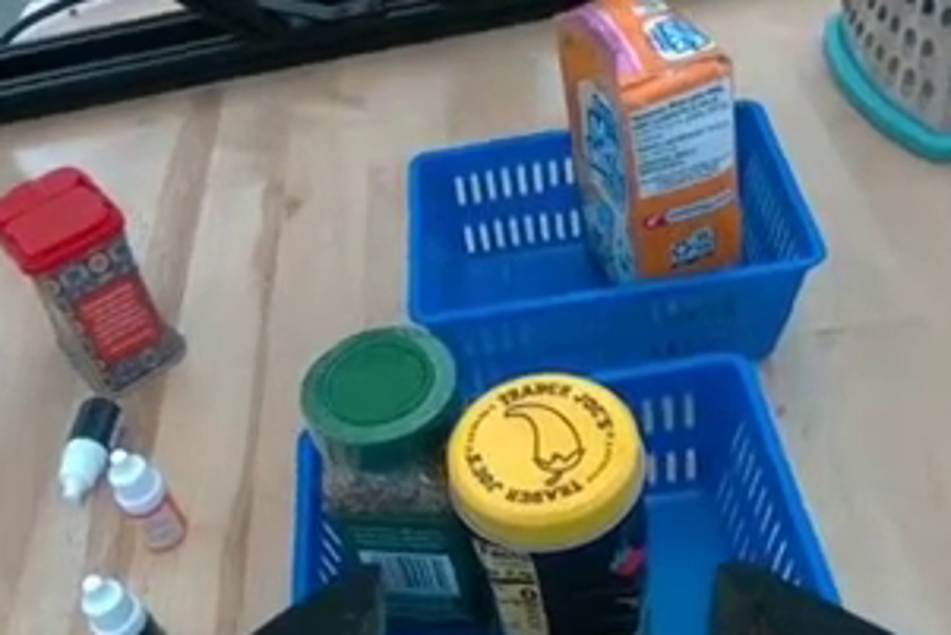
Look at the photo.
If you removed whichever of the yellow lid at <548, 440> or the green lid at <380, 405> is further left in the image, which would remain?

the yellow lid

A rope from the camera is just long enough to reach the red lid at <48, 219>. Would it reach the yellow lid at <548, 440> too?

yes

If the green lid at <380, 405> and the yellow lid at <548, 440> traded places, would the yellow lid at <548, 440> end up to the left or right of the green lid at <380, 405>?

left

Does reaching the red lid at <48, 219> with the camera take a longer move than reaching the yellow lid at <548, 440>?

yes

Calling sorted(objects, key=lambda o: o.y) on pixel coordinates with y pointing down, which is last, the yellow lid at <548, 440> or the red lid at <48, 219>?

the yellow lid

